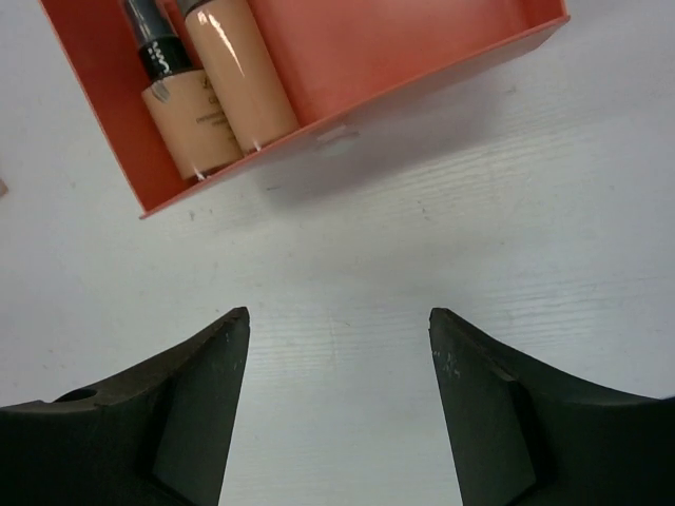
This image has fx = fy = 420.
Prompt: If the gripper moved sideways into the tan foundation bottle seen at x=224, y=31, which side of the gripper, right or left, would trail behind the contact, as the camera sees it?
Response: right

Prompt: Suppose you trimmed away the right half of the picture. Would most of the tan foundation bottle seen at x=224, y=31 remain?
Response: yes

